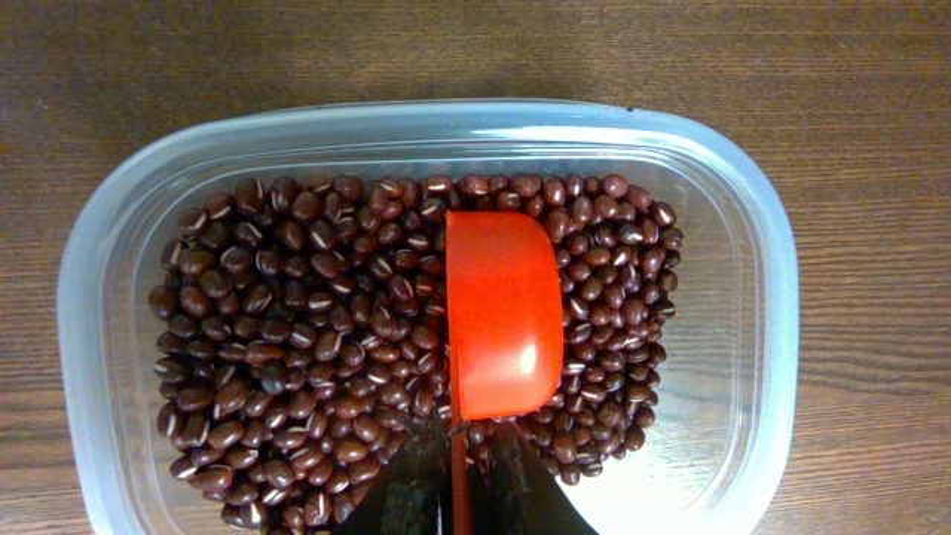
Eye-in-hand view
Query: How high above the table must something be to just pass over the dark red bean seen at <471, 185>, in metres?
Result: 0.05 m
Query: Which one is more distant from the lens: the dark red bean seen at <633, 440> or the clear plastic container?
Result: the clear plastic container
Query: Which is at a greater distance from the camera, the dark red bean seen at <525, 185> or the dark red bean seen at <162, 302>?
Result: the dark red bean seen at <525, 185>
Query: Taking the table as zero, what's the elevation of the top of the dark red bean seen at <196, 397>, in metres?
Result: 0.06 m
